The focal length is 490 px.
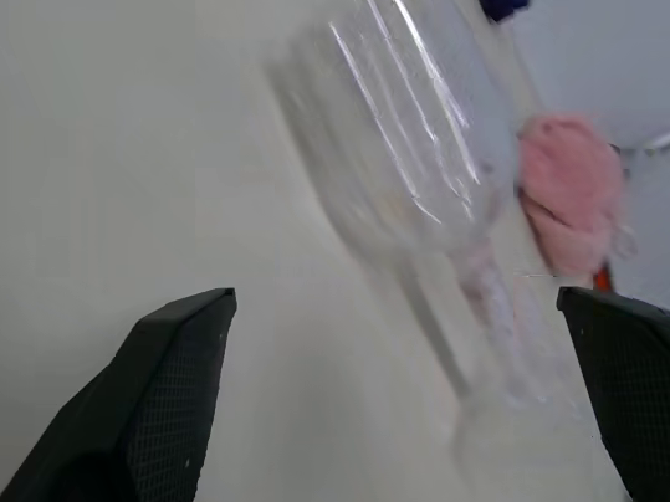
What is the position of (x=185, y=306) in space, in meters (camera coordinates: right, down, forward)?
(-0.025, 0.009, 0.083)

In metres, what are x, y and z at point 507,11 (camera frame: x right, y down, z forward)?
(0.193, -0.268, 0.542)

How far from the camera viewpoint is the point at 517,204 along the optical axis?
0.434 metres

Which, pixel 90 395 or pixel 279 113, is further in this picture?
pixel 279 113

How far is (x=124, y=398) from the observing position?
2.40 inches

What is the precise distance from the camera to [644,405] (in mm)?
71

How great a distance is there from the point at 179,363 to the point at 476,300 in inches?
9.33

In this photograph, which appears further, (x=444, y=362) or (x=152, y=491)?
(x=444, y=362)

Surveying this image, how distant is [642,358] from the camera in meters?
0.071

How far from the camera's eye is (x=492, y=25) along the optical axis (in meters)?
0.585

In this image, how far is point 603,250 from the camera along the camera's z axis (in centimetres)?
43.9

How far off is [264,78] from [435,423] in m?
0.161

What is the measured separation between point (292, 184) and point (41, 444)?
0.442ft

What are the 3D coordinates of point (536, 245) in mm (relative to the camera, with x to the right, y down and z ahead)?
(183, -5, 441)

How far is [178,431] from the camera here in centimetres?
7.0

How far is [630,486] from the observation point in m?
0.075

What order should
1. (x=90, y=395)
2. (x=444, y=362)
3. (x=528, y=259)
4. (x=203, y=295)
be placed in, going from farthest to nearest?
(x=528, y=259), (x=444, y=362), (x=203, y=295), (x=90, y=395)

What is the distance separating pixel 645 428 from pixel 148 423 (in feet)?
0.231

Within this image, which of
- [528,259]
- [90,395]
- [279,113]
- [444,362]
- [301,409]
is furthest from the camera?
[528,259]

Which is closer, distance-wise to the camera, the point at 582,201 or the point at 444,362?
the point at 444,362

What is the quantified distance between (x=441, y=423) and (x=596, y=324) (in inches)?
5.85

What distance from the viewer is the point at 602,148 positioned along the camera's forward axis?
0.457 metres

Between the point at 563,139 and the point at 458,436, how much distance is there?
0.341 meters
